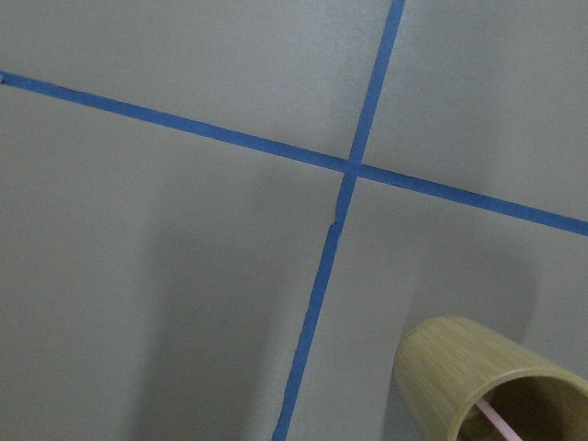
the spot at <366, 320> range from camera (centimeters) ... 31
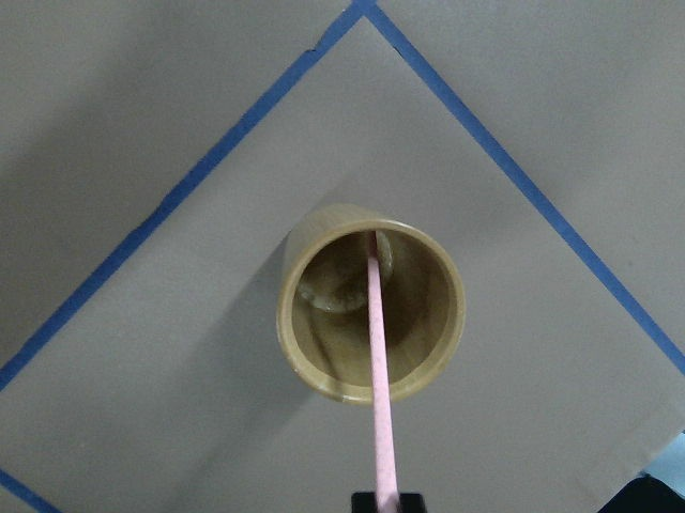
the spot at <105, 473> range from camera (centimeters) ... 34
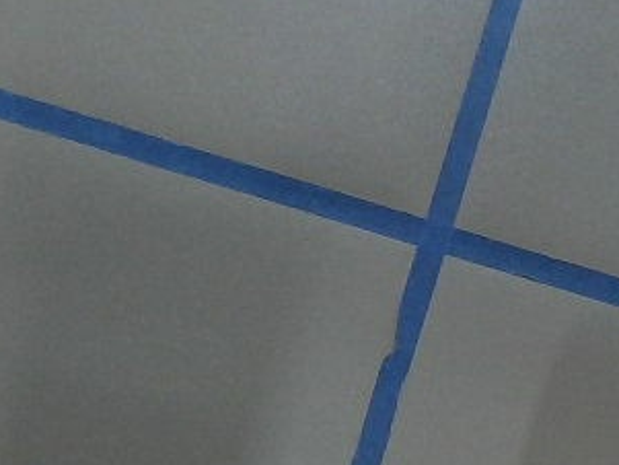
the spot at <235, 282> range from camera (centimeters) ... 33
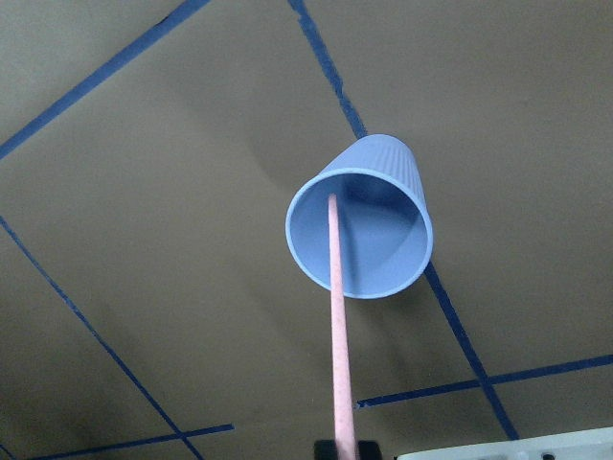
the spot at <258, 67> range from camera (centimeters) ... 32
